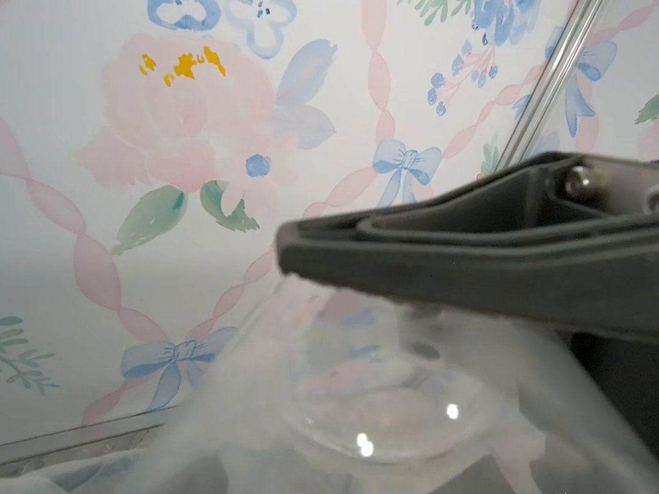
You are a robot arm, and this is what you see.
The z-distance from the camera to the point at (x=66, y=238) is 42.9 centimeters.
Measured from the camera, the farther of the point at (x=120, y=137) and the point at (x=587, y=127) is the point at (x=587, y=127).
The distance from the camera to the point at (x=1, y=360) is 45.5 centimeters.
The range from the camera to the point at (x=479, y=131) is 65.5 centimeters.
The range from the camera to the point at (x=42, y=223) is 41.3 centimeters.
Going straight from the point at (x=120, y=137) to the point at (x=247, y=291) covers 23.7 centimeters.
